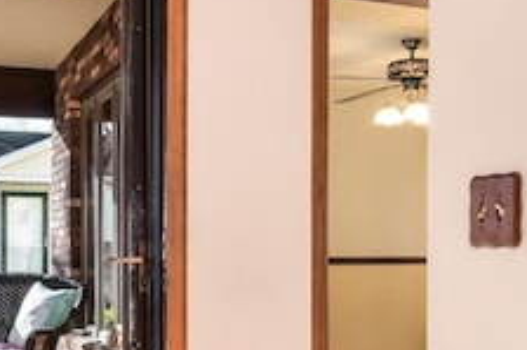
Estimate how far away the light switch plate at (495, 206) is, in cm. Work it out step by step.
Endpoints: (495, 173), (495, 248)
Real size ≈ 14.0 cm
Apparent size = 248 − 173 = 75 px
Focal length ≈ 780 px
Depth = focal length × real size ÷ apparent size = 780 × 14.0 ÷ 75 = 145.6 cm
